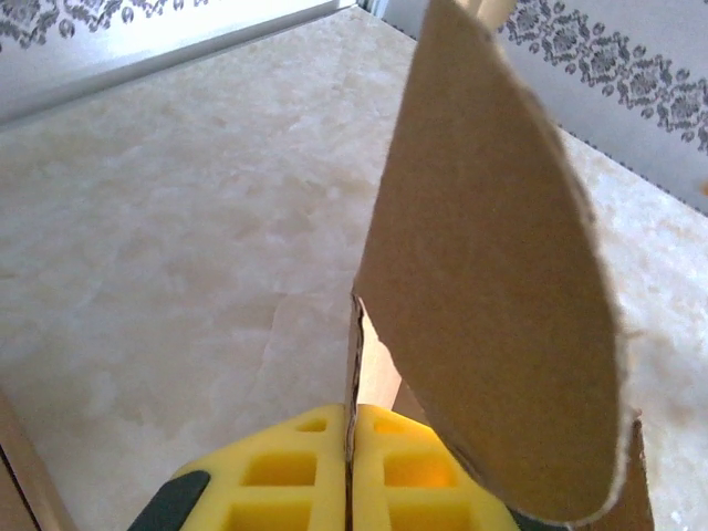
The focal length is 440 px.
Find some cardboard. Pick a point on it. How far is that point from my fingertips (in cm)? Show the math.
Where the fingertips would meet: pixel (350, 428), depth ≈ 9.4 cm
Cardboard: pixel (482, 290), depth ≈ 5.0 cm
Forward = object depth − fingertip depth = 5.0 − 9.4 = -4.4 cm
Right of the fingertips ≈ 1.5 cm
Down from the fingertips ≈ -3.2 cm
Total distance = √(forward² + right² + down²) = √((-4.4)² + 1.5² + (-3.2)²) = 5.6 cm
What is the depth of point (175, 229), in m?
0.32
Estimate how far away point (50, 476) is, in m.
0.22
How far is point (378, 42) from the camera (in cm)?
59.5
